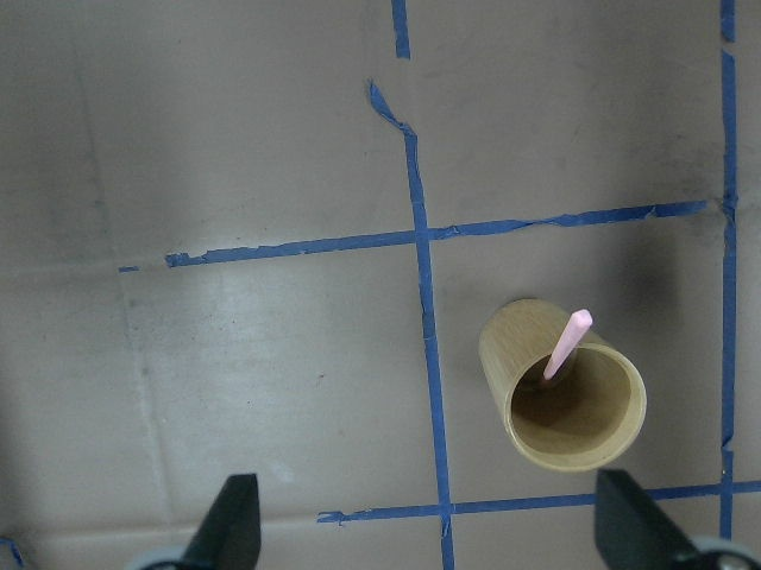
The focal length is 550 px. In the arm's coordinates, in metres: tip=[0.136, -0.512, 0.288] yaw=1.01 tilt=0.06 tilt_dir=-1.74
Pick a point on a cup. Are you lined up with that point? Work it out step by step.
Cup: at (572, 426)
Where the gripper would land: (419, 315)
Offset right in the picture ~ 0.103 m
Offset up in the picture ~ -0.064 m
Picture right, in the arm's axes = (cos(yaw), sin(yaw)) = (cos(1.01), sin(1.01)) = (0.532, 0.847)
Picture up, in the arm's axes = (-sin(yaw), cos(yaw)) = (-0.847, 0.532)
Move = offset right * picture right + offset up * picture up = 0.103 * (0.532, 0.847) + (-0.064) * (-0.847, 0.532) = (0.109, 0.053) m
Target = tip + move = (0.136, -0.512) + (0.109, 0.053) = (0.245, -0.459) m
Distance to move = sqrt(0.109**2 + 0.053**2) = 0.121 m
Lined up (within 0.02 m)? 0.121 >= 0.02, so no
